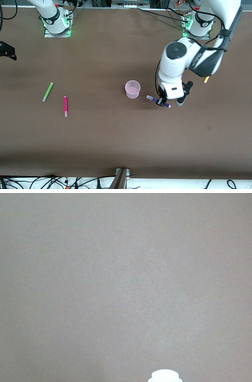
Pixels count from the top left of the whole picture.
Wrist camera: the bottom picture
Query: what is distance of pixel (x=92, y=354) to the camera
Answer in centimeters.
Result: 36.5 cm
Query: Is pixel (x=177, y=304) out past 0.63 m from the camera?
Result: no
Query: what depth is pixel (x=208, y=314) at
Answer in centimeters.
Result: 37.0 cm
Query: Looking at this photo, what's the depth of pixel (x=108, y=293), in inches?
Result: 14.9 in
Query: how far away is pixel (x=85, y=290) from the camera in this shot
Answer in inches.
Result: 14.9 in
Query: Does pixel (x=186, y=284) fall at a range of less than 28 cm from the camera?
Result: no
